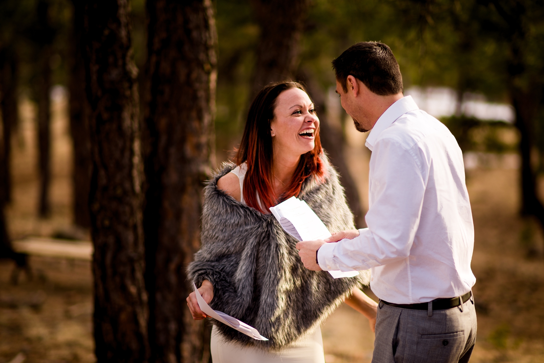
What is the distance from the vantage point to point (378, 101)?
204 centimetres

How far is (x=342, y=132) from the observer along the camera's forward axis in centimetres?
1308

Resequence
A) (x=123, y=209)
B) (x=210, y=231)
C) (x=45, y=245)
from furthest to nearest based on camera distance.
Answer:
(x=45, y=245), (x=123, y=209), (x=210, y=231)

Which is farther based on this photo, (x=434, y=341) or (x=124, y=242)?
(x=124, y=242)

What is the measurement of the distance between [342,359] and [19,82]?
1870cm

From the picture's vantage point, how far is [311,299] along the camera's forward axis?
8.13ft

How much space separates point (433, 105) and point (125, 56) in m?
30.0

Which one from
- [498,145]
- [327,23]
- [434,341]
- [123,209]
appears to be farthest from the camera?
[498,145]

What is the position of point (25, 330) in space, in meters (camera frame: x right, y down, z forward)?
(-3.04, 1.83, 5.65)

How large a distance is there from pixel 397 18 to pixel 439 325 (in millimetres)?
6446

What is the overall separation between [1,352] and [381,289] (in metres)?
4.67

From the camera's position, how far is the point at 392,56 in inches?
80.6

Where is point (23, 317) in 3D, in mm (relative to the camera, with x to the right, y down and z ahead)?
(-3285, 1792, 6058)

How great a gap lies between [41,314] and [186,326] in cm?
359

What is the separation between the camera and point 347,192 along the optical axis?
8878mm

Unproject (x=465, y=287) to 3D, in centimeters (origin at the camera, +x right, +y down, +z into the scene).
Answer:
(83, 46, 197)

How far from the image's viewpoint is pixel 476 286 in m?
9.99

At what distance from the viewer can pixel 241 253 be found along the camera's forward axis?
2463mm

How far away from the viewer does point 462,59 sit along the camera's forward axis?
10081 mm

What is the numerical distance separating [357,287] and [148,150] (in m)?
2.06

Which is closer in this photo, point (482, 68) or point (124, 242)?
point (124, 242)

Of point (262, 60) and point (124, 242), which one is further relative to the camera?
point (262, 60)

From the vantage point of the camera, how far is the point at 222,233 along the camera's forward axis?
8.10 ft
